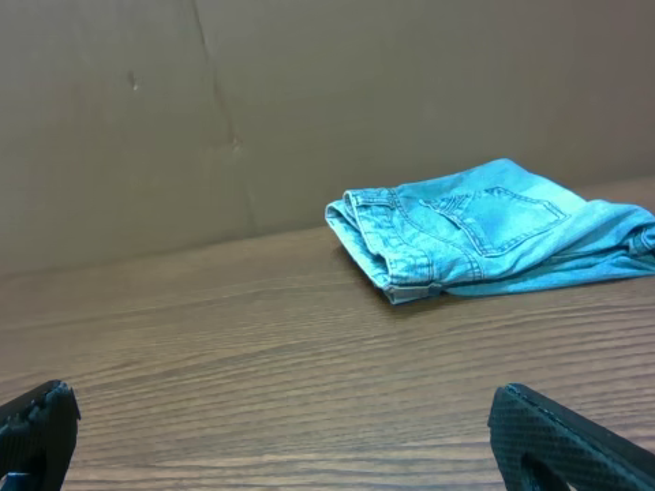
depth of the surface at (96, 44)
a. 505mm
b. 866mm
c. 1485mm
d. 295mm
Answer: a
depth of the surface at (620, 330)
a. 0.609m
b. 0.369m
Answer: b
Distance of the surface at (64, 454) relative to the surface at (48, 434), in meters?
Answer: 0.010m
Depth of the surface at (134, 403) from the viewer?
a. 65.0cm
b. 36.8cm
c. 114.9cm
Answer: b
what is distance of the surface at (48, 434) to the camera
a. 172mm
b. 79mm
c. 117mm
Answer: b
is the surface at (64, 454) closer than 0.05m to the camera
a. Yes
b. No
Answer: b
